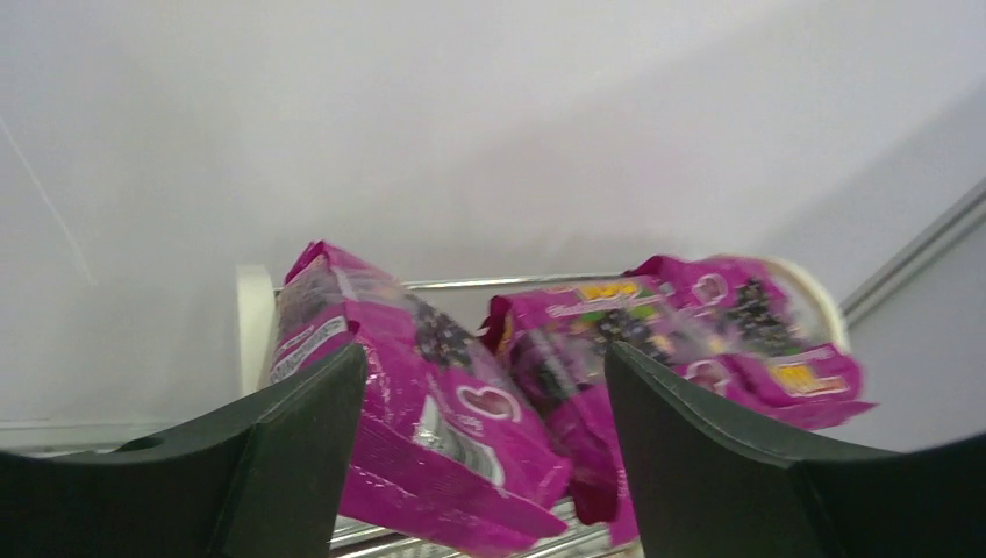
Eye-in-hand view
How far from the tips of my gripper is the purple candy bag near column 457, row 481? (in inches)
Answer: 2.9
